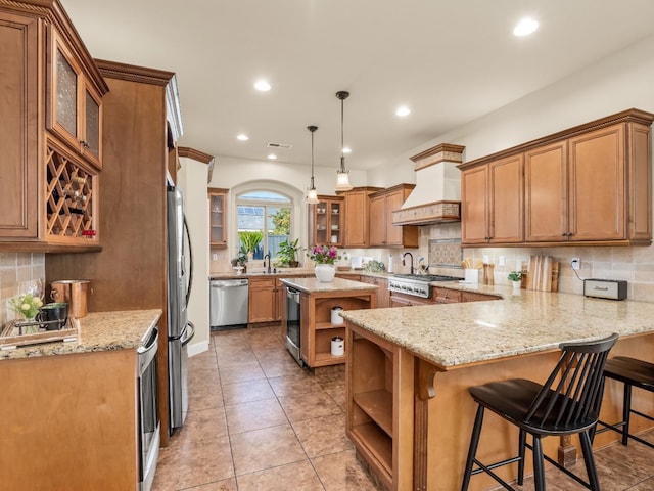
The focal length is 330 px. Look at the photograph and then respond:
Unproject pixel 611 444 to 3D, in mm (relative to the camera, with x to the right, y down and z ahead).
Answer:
(1953, 1364, 2289)

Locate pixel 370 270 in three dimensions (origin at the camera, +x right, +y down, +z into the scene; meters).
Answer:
(0.84, 0.48, 6.42)

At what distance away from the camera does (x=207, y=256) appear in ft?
14.8

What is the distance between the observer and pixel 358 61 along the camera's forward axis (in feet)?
9.89

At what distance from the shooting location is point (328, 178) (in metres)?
6.93

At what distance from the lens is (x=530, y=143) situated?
3.25 m

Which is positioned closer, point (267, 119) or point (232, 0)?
point (232, 0)

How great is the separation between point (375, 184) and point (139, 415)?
605cm

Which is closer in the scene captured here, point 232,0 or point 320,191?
point 232,0

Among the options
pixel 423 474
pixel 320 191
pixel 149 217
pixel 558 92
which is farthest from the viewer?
pixel 320 191

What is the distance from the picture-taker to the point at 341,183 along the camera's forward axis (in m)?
3.89

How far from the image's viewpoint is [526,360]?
193 centimetres

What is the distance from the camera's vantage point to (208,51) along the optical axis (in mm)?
2834

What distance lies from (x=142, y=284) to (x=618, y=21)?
3898mm

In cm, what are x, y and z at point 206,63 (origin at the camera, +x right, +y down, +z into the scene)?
(-109, -164, 302)

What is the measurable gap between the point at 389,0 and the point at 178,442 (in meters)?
3.38

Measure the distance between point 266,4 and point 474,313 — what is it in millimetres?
2510

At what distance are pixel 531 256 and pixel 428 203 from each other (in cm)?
147

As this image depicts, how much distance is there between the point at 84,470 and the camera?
1495mm

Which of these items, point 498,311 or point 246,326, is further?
point 246,326

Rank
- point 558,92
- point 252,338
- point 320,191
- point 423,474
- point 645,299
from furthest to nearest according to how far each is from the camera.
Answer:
point 320,191
point 252,338
point 558,92
point 645,299
point 423,474

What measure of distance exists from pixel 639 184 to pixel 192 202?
4461 millimetres

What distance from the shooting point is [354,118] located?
4.35m
